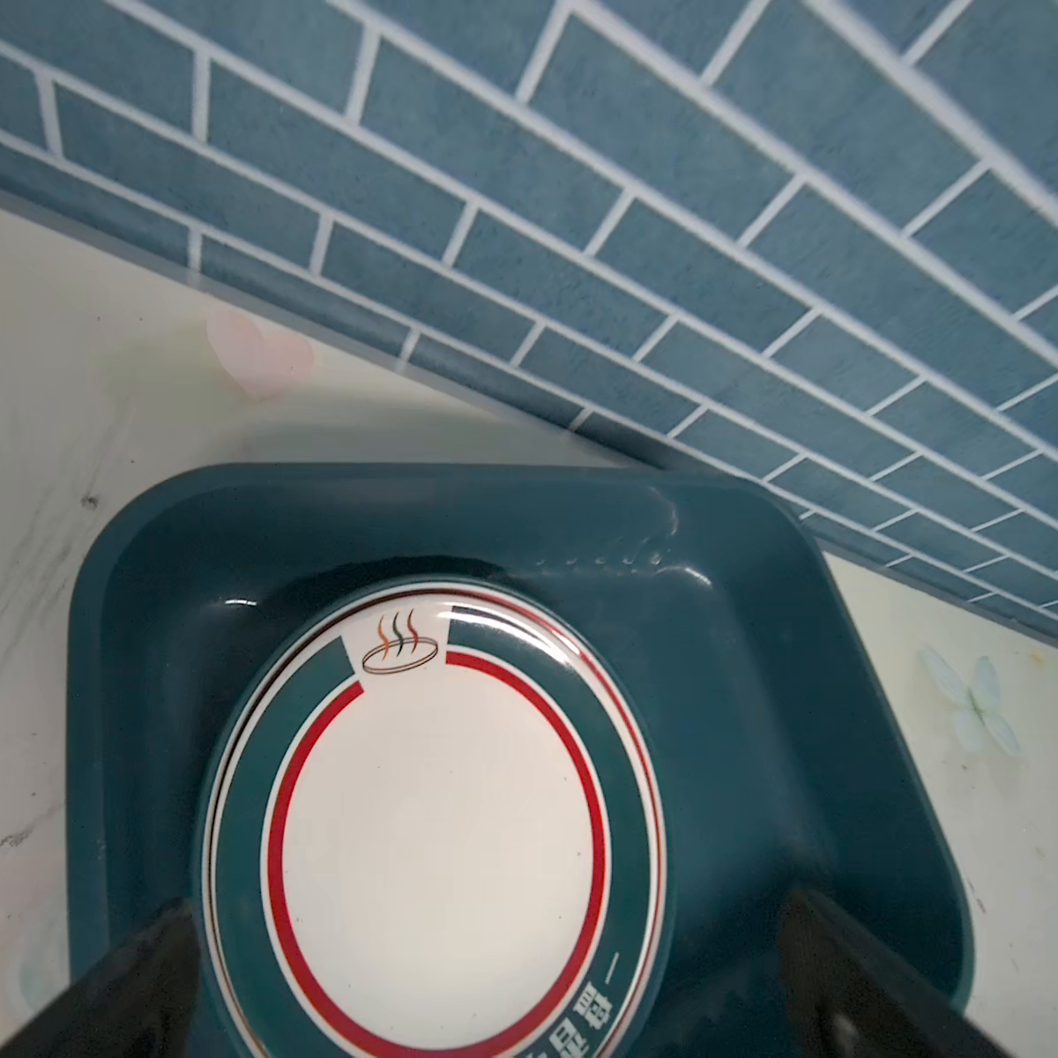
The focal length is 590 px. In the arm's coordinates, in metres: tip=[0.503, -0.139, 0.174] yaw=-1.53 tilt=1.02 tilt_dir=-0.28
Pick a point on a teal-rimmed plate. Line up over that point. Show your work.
Teal-rimmed plate: pixel (441, 826)
Where the gripper would land: (294, 915)
Offset right in the picture ≈ 0.055 m
Offset up in the picture ≈ 0.029 m
Picture right, in the arm's axes = (cos(yaw), sin(yaw)) = (cos(-1.53), sin(-1.53)) = (0.041, -0.999)
Picture up, in the arm's axes = (-sin(yaw), cos(yaw)) = (0.999, 0.041)
Move = offset right * picture right + offset up * picture up = 0.055 * (0.041, -0.999) + 0.029 * (0.999, 0.041) = (0.031, -0.054) m
Target = tip + move = (0.503, -0.139) + (0.031, -0.054) = (0.534, -0.193) m
Length of the move = sqrt(0.031^2 + (-0.054)^2) = 0.062 m
Lined up to begin with (within 0.02 m)? 0.062 >= 0.02, so no
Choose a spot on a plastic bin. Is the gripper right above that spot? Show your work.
Plastic bin: pixel (807, 685)
Where the gripper would land: (294, 915)
Offset right in the picture ≈ 0.264 m
Offset up in the picture ≈ 0.102 m
Picture right, in the arm's axes = (cos(yaw), sin(yaw)) = (cos(-1.53), sin(-1.53)) = (0.041, -0.999)
Picture up, in the arm's axes = (-sin(yaw), cos(yaw)) = (0.999, 0.041)
Move = offset right * picture right + offset up * picture up = 0.264 * (0.041, -0.999) + 0.102 * (0.999, 0.041) = (0.113, -0.260) m
Target = tip + move = (0.503, -0.139) + (0.113, -0.260) = (0.616, -0.399) m
Length of the move = sqrt(0.113^2 + (-0.260)^2) = 0.283 m
Lined up (within 0.02 m)? 0.283 >= 0.02, so no
